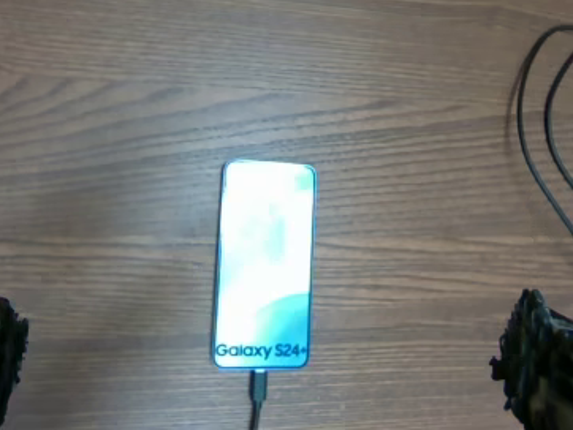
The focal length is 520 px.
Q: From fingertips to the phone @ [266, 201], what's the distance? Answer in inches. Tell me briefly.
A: Straight-line range from the fingertips to the phone @ [266, 201]: 12.4 inches.
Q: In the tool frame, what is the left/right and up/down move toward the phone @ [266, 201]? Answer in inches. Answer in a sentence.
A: The in-plane displacement from the gripper axis to the phone @ [266, 201] amounts to 0.1 inches left and 5.8 inches down.
